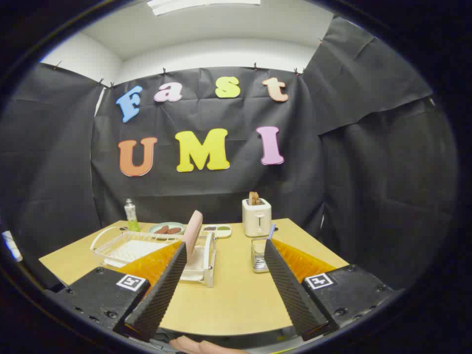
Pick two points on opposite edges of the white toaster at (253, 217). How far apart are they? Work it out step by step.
True size ≈ 13.0 cm
Opposite edges: (242, 217), (271, 217)
Apparent size = 271 − 242 = 29 px
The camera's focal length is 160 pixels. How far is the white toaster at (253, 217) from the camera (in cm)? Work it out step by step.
Distance from the camera = focal length × true size ÷ apparent size = 160 × 13.0 ÷ 29 = 71.7 cm
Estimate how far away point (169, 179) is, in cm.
100.9
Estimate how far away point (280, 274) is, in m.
0.091
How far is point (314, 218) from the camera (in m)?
1.035
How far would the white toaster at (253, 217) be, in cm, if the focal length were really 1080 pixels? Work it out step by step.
Distance from the camera = focal length × true size ÷ apparent size = 1080 × 13.0 ÷ 29 = 484.1 cm
